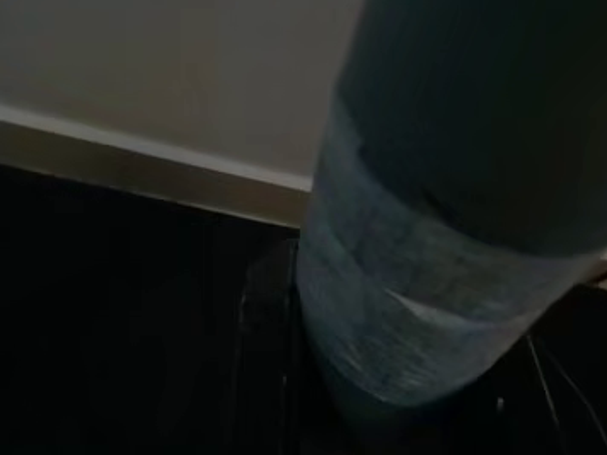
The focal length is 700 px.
[request] What's the z-distance of the surface at (x=440, y=329) from the camera? Use meters.
[reply] Looks like 0.062m.
[request] Estimate the distance from the camera to the surface at (x=314, y=329). Use meters.
[reply] The camera is 0.071m from the surface at (x=314, y=329).
[request] Which one's nearer, the surface at (x=427, y=401) or the surface at (x=479, y=67)?
[reply] That would be the surface at (x=479, y=67).
